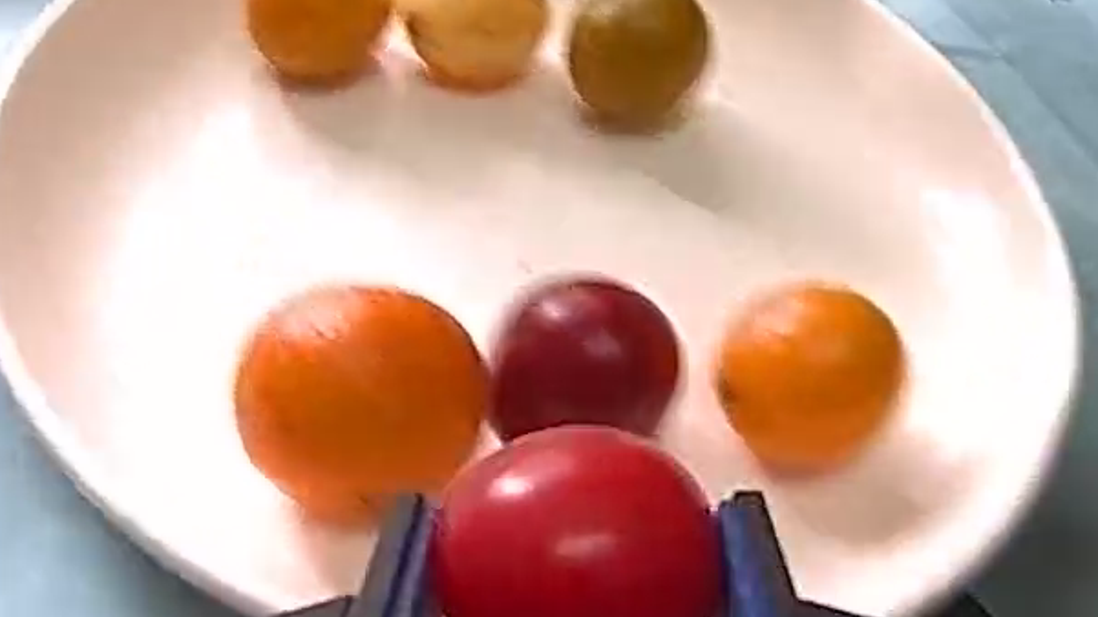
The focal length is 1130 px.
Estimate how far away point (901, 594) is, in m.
0.18
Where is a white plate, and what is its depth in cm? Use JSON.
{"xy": [136, 210], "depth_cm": 24.6}
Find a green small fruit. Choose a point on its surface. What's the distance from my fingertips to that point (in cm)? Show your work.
Where the fingertips would meet: pixel (570, 525), depth ≈ 13.1 cm
Green small fruit: pixel (638, 50), depth ≈ 28.6 cm
Ahead = object depth - fingertip depth = 28.6 - 13.1 = 15.5 cm
Right of the fingertips ≈ 1.7 cm
Down from the fingertips ≈ -8.2 cm
Distance = √(ahead² + right² + down²) = √(15.5² + 1.7² + (-8.2)²) = 17.6 cm
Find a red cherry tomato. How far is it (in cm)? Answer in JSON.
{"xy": [578, 557], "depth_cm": 10.6}
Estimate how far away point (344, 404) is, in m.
0.18
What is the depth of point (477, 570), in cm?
10.7
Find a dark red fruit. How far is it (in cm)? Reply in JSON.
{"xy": [587, 356], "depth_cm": 20.4}
